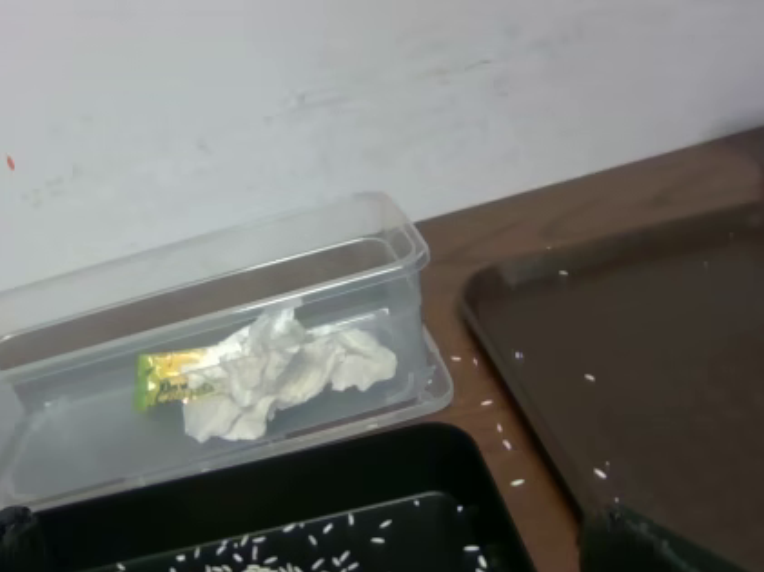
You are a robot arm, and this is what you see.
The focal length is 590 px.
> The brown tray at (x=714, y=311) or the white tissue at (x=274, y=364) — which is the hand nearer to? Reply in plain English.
The white tissue — that one's closer.
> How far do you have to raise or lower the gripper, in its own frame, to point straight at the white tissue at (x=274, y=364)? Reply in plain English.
The gripper should go 4.0 inches down.
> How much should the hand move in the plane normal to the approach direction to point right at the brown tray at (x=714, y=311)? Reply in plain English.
Go 10.3 inches right and 3.3 inches down.
